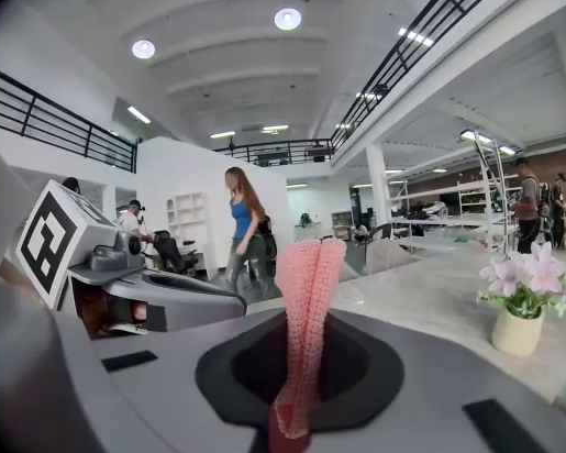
- I'd like to know the distance between the spot at (246, 78) and the cloth near (306, 287). Measure in cm. Leave out the unit.
= 575
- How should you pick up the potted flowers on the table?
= Grip the pot gently around its sides and keep it upright, without squeezing the petals.
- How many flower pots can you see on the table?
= One
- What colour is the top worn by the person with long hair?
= Blue
- I want the depth gap: how far behind the spot at (407, 165) is the spot at (361, 187) (cm)? Leave out the unit.
= 114
